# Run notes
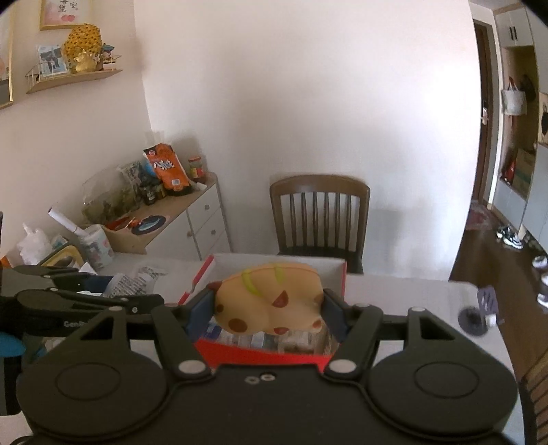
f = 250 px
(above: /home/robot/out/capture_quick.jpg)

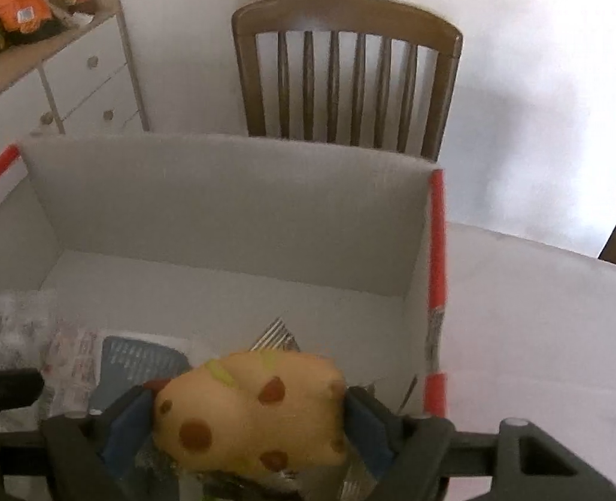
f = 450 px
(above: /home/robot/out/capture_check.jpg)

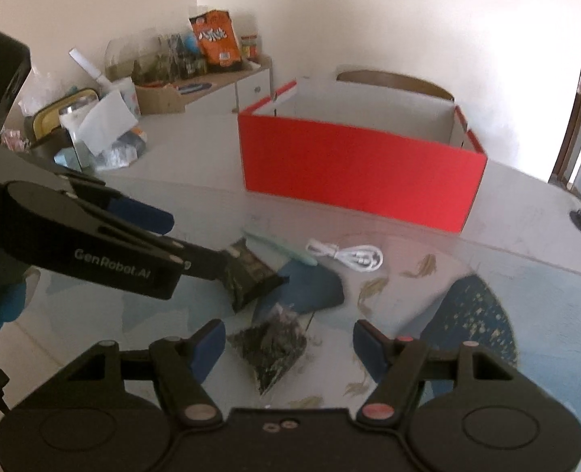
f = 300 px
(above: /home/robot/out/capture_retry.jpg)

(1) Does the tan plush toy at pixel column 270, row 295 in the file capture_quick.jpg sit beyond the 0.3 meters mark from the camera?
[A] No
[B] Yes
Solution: A
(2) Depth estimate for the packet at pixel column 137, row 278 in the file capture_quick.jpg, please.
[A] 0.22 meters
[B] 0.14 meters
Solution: A
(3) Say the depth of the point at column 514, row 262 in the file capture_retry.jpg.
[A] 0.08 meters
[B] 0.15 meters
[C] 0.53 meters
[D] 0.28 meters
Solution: D
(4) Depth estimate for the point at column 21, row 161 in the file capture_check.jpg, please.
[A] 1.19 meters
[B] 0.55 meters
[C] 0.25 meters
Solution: C
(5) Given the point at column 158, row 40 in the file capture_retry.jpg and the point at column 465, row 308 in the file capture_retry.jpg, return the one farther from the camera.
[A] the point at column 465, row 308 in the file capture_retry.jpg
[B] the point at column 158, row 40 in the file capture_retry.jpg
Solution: B
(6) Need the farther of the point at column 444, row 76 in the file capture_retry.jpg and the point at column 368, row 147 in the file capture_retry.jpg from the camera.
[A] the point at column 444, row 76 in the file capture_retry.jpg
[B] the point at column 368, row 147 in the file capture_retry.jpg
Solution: A
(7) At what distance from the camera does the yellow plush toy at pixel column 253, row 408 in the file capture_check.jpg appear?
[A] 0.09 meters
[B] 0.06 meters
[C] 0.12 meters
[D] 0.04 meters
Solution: C
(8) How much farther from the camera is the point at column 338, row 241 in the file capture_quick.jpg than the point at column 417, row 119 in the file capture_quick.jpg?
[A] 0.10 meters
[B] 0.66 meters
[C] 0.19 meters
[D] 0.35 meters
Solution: D
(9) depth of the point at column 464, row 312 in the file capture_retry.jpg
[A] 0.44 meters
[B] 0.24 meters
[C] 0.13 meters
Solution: B
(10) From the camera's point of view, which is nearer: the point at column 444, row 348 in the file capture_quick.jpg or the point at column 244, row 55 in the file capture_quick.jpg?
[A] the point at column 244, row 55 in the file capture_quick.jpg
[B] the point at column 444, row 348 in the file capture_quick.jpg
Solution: B
